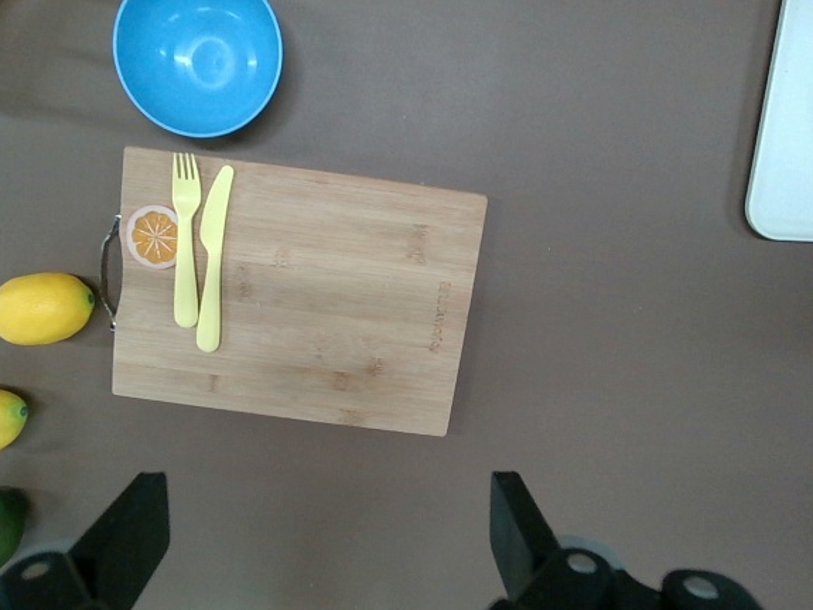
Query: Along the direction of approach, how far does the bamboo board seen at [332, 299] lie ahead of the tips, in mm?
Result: 349
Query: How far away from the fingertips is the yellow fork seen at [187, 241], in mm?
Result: 375
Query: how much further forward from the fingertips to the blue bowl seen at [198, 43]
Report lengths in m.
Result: 0.33
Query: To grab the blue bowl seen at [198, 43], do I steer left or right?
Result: left
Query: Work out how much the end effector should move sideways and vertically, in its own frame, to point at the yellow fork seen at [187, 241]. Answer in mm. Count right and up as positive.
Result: [-151, 64]
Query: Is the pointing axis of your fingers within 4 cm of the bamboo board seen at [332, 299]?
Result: yep
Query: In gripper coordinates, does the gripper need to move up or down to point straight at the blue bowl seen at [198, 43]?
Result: up
